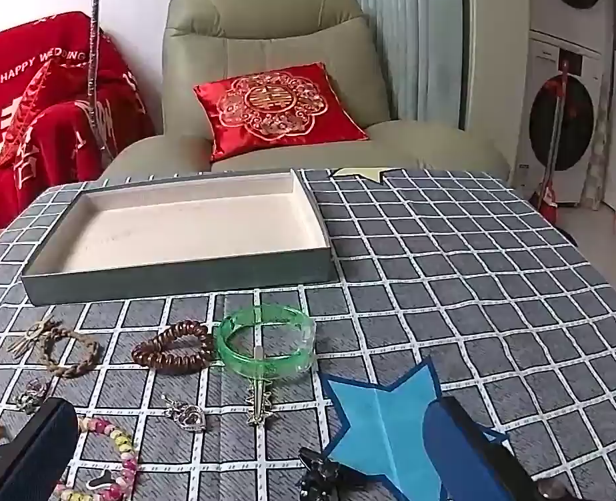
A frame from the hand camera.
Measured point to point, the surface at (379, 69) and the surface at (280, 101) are 52.9 cm apart.
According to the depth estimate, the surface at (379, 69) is 140.0 cm from the camera.
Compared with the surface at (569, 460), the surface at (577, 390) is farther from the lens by 5.2 cm.
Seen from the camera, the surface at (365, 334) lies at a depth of 31.3 cm.
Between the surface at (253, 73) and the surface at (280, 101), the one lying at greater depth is the surface at (253, 73).
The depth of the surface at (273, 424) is 23.9 cm.
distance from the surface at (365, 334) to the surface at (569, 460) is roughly 18.5 cm
